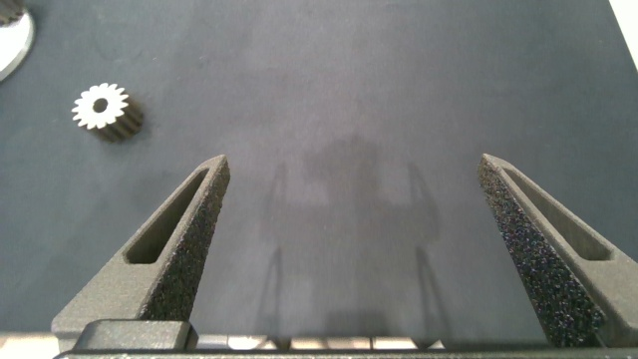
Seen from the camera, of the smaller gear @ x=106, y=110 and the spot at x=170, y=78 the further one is the spot at x=170, y=78.
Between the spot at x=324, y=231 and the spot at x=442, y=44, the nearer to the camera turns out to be the spot at x=324, y=231.
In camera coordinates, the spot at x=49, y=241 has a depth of 9.5 inches.
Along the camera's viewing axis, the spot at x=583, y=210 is 9.5 inches out.
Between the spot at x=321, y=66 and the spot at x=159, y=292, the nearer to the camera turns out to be the spot at x=159, y=292.
